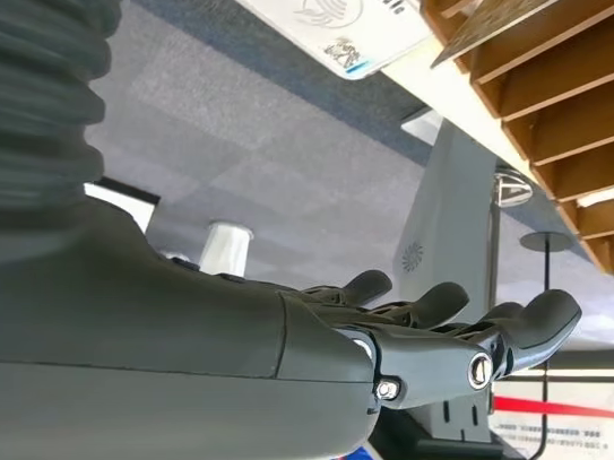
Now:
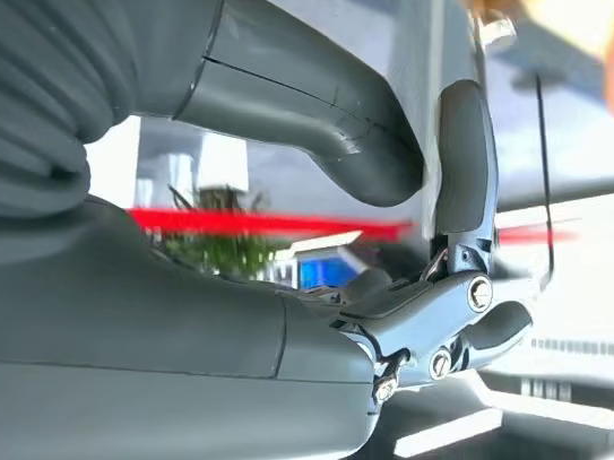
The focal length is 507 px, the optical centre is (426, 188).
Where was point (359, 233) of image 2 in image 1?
hidden
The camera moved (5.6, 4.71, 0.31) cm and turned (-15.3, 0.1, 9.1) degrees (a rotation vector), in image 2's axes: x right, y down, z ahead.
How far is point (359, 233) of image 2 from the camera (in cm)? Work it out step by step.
Match in image 1: hidden, so can't triangulate
Depth ≈ 179.0 cm
